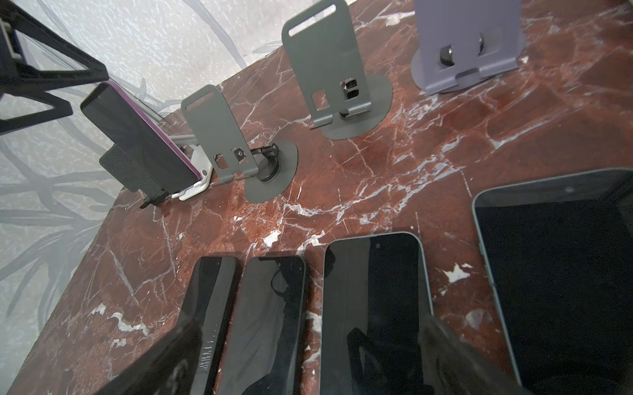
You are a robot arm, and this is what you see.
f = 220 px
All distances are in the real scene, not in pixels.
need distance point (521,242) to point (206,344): The distance is about 24.3cm.
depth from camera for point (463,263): Close to 13.6cm.
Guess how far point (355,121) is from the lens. 23.5cm from the camera.
